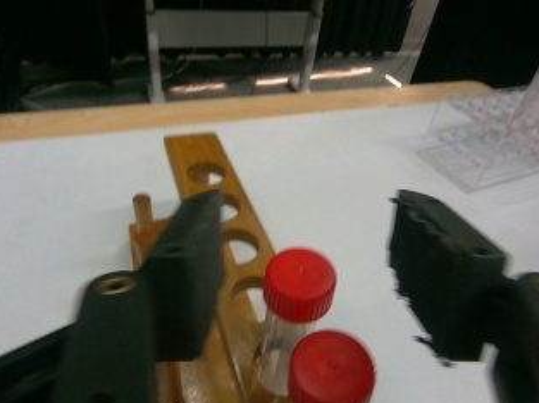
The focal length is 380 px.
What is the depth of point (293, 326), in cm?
10.7
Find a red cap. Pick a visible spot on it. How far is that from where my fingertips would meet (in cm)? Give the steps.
Where the fingertips would meet: pixel (305, 232), depth ≈ 11.4 cm
Red cap: pixel (331, 364), depth ≈ 9.0 cm
Ahead = object depth − fingertip depth = 9.0 − 11.4 = -2.4 cm
Right of the fingertips ≈ 0.4 cm
Down from the fingertips ≈ 3.0 cm
Distance = √(ahead² + right² + down²) = √((-2.4)² + 0.4² + 3.0²) = 3.9 cm
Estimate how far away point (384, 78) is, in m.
2.297
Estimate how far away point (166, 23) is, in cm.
157.1
